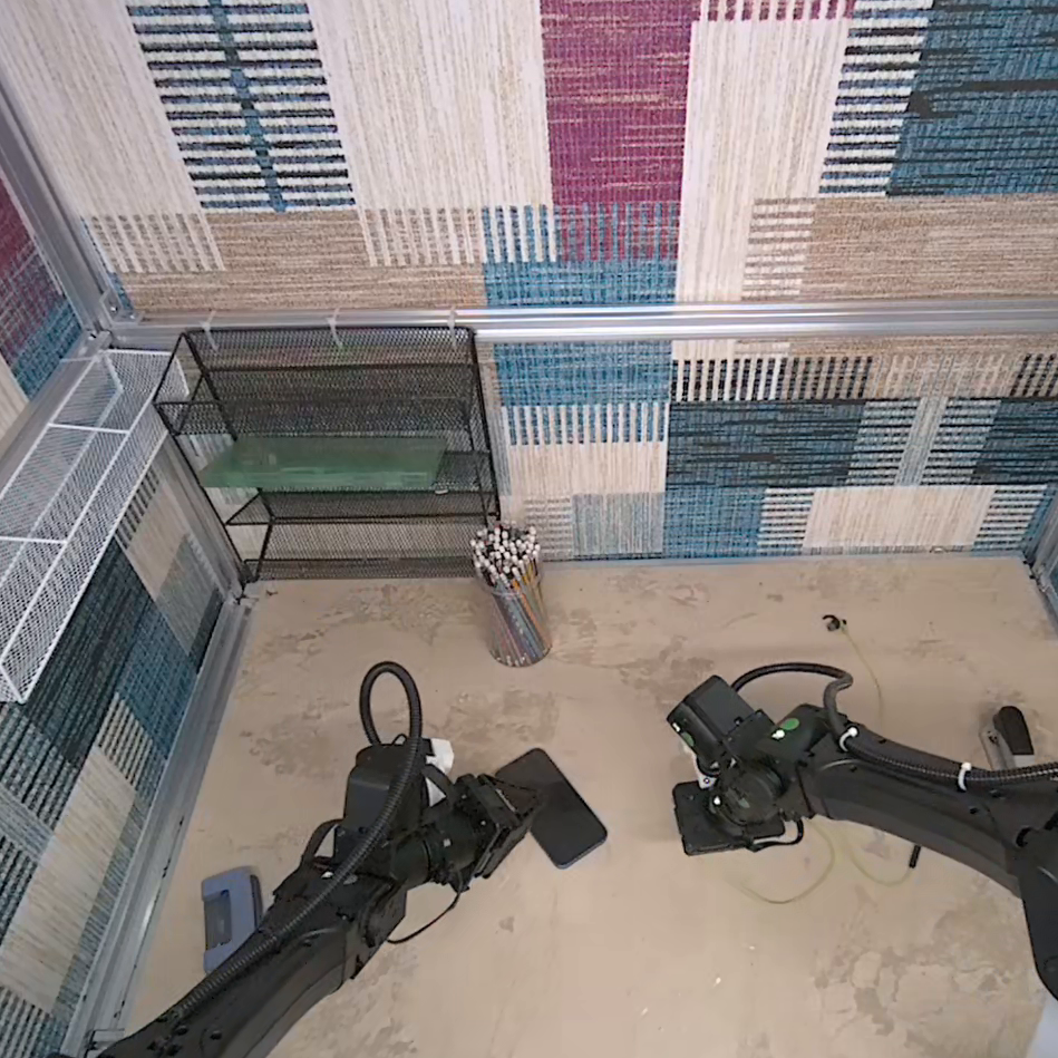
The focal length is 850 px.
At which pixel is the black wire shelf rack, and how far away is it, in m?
(323, 450), 1.089 m
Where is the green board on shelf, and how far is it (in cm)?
(265, 464), 99.6 cm
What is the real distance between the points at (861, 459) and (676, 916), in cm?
65.9
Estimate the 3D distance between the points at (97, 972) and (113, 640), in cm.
36.9
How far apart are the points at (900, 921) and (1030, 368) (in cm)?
68.4
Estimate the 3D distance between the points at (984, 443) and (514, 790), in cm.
79.0
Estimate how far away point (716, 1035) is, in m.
0.834
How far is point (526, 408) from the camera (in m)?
1.079
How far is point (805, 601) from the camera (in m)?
1.194
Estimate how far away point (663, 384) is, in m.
1.056
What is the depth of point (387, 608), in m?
1.191
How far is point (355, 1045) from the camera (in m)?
0.823
